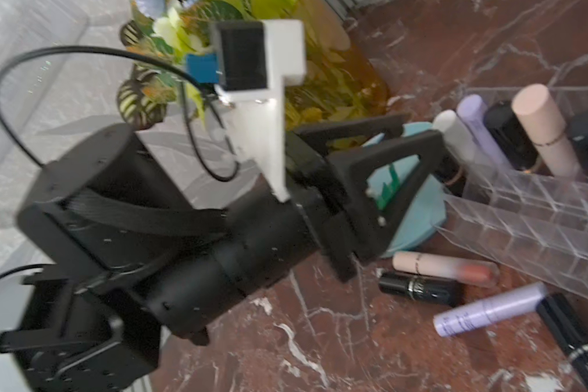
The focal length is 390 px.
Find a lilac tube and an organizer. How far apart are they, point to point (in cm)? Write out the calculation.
Lilac tube: at (487, 312), depth ≈ 28.3 cm
Organizer: at (572, 253), depth ≈ 26.8 cm
Offset across the image ≈ 6.5 cm
Depth offset = 28.3 − 26.8 = 1.5 cm
Total distance = √(offset across the image² + depth offset²) = √(6.5² + 1.5²) = 6.7 cm
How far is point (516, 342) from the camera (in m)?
0.276
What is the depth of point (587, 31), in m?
0.337
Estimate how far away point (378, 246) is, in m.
0.243
